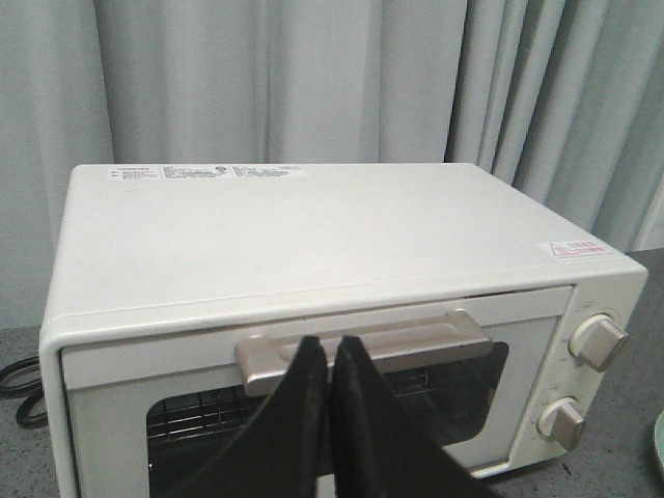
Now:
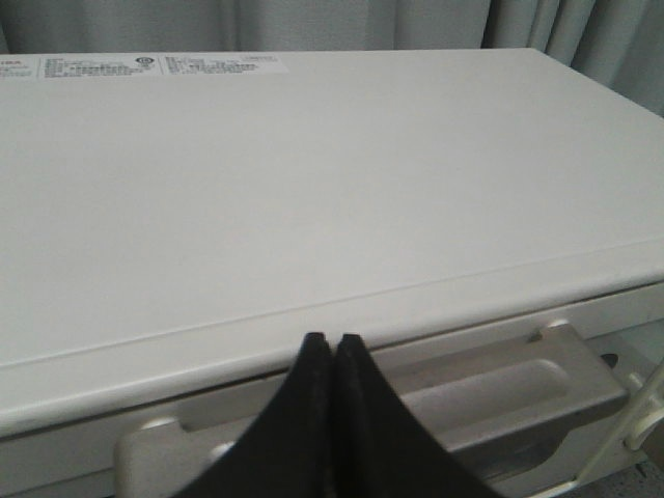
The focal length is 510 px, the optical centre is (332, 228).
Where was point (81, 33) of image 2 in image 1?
[165, 151]
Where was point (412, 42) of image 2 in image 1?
[393, 152]
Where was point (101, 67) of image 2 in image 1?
[196, 172]
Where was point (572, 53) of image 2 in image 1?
[516, 159]
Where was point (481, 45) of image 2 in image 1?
[446, 154]
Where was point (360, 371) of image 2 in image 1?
on the gripper
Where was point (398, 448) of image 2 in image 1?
on the gripper
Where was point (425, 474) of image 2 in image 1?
on the gripper
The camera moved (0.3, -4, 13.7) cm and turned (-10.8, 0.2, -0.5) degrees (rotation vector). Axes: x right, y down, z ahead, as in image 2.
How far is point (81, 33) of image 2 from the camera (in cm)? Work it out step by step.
Match in image 1: (165, 151)
Lens distortion: small
Corrected for the turn = (165, 151) rotated by (10.8, -0.2, 0.5) degrees = (156, 47)
Disparity in x = 156 - 81 = 75 px
Pixels from centre = 156 - 332 = -176 px
Depth = (focal length * move right - pixels from centre * move ahead) / disparity = (510 * 0.3 - (-176) * 13.7) / 75 = (153 - (-2411.2)) / 75 = 2564.2 / 75 = 34.2 cm
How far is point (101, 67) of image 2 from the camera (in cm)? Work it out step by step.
Match in image 1: (196, 172)
Lens distortion: small
Corrected for the turn = (196, 172) rotated by (10.8, -0.2, 0.5) degrees = (190, 70)
Disparity in x = 190 - 101 = 89 px
Pixels from centre = 190 - 332 = -142 px
Depth = (focal length * move right - pixels from centre * move ahead) / disparity = (510 * 0.3 - (-142) * 13.7) / 89 = (153 - (-1945.4)) / 89 = 2098.4 / 89 = 23.6 cm
